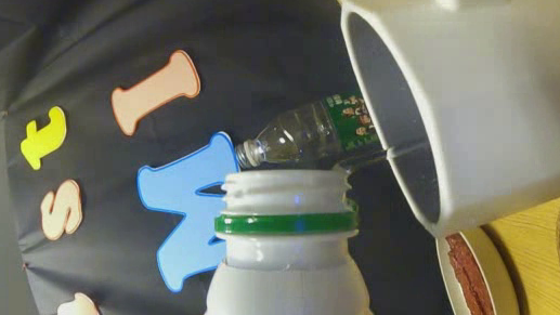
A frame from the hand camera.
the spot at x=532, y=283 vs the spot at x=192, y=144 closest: the spot at x=532, y=283
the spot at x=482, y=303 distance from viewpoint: 25.1 cm
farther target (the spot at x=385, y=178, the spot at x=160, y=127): the spot at x=160, y=127
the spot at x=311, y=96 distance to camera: 77.7 cm
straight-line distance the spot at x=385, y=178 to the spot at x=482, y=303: 45.6 cm
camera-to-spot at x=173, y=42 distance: 87.4 cm
